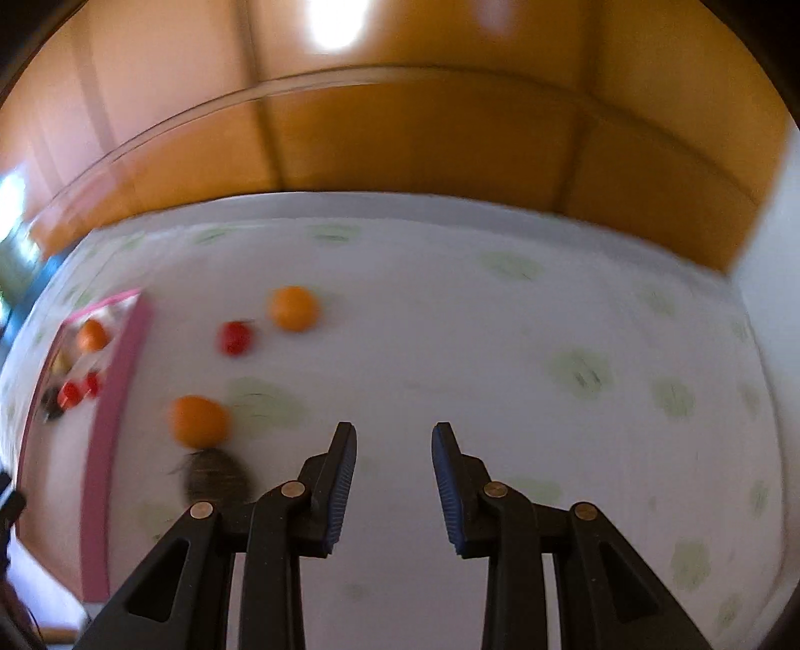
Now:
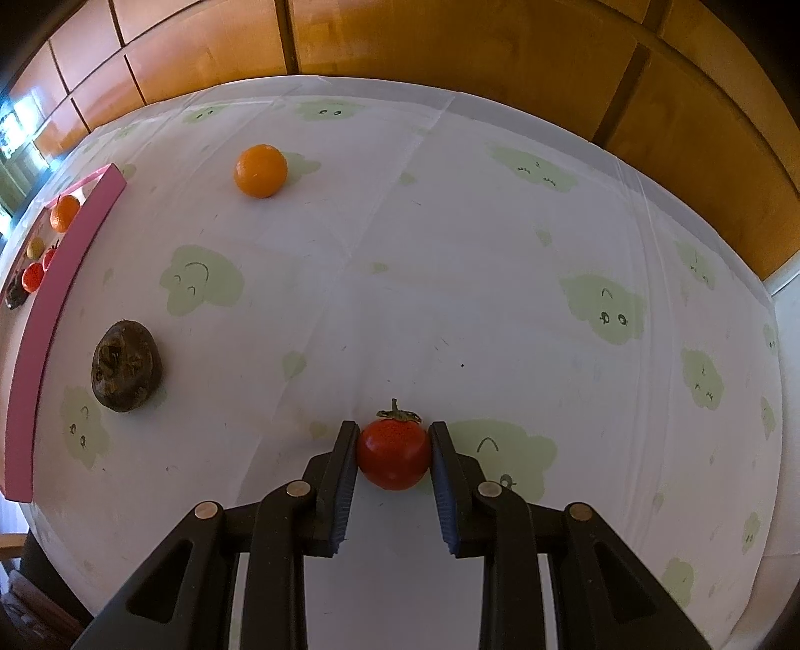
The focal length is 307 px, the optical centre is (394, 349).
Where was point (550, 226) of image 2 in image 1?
[529, 318]
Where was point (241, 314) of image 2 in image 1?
[310, 433]
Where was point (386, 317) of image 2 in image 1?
[422, 422]
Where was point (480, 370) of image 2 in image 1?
[495, 446]
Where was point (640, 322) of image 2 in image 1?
[609, 375]
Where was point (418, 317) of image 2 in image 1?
[445, 418]
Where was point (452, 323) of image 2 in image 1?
[470, 417]
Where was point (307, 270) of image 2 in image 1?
[355, 394]
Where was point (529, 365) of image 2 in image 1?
[529, 435]
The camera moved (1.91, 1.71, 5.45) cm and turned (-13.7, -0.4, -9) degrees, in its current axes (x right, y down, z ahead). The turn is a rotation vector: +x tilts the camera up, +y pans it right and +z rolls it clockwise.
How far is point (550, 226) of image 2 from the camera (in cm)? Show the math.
Same point in image 1: (529, 318)
Lens distortion: too large to triangulate
Estimated depth ~ 16.5 cm
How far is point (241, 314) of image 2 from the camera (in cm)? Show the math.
Same point in image 1: (310, 433)
Lens distortion: too large to triangulate
Estimated depth ~ 13.8 cm
